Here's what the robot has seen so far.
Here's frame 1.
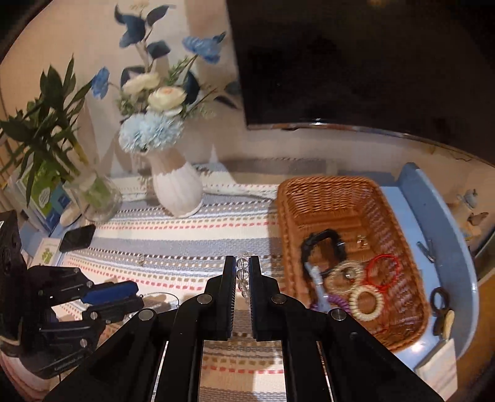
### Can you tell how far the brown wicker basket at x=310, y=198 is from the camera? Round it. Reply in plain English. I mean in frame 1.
Approximately 33 centimetres.

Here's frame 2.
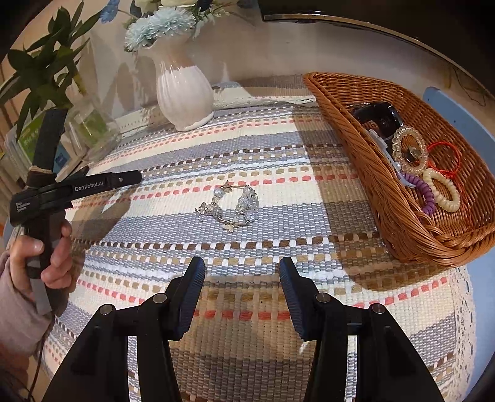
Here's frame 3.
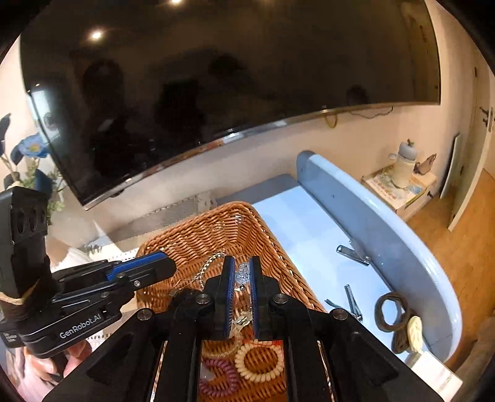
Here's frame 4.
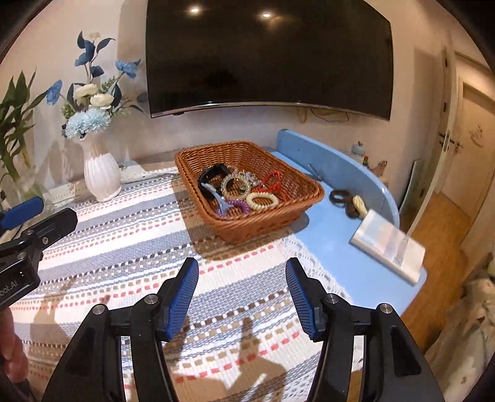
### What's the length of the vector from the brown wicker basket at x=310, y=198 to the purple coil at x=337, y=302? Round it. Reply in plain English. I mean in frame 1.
About 19 centimetres.

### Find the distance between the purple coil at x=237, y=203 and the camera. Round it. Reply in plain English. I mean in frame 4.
Its depth is about 31 centimetres.

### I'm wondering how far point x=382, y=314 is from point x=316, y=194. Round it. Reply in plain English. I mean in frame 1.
It comes to 23 centimetres.

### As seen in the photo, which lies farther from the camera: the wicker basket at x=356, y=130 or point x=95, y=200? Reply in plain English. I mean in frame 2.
I'd go with point x=95, y=200.

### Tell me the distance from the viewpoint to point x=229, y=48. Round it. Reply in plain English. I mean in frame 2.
About 28 centimetres from the camera.

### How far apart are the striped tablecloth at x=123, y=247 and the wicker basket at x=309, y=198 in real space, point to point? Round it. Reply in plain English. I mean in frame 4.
Straight line: 30 centimetres.

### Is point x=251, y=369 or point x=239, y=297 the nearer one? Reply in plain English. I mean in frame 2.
Point x=251, y=369, by the look of it.

